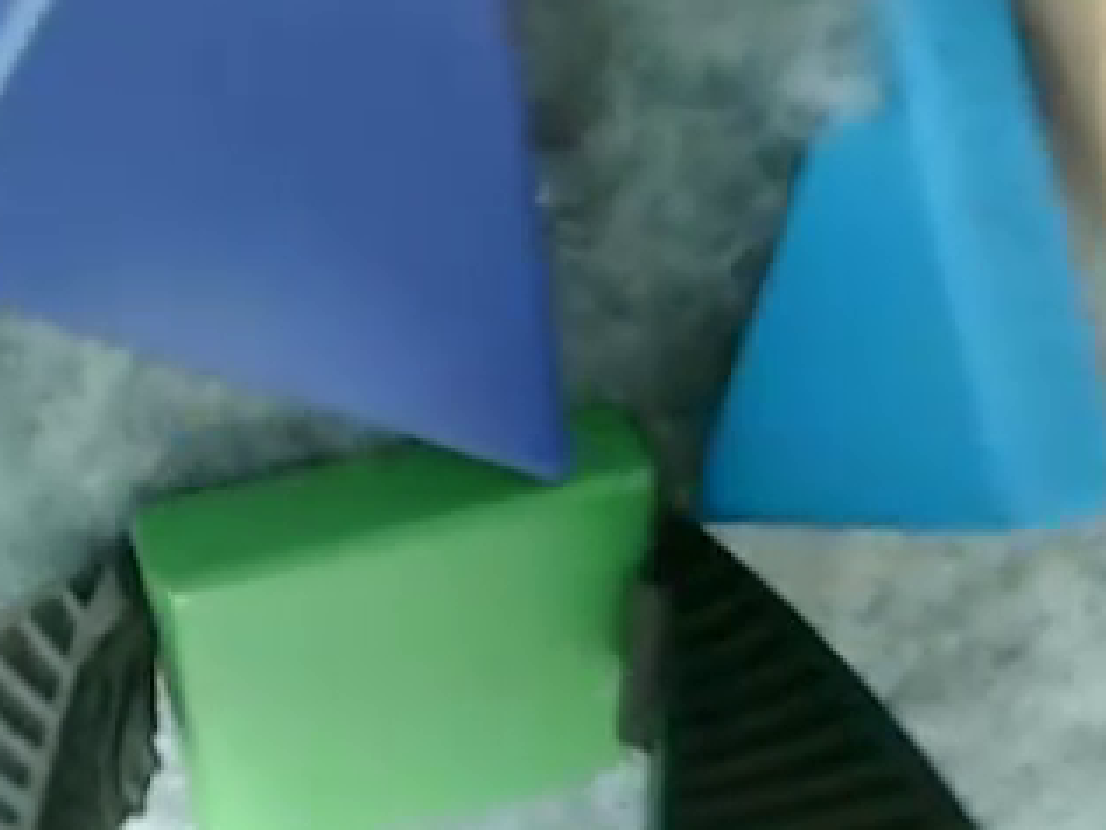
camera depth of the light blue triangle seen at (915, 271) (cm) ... 9.2
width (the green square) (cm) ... 3.4
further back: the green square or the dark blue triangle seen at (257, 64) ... green square
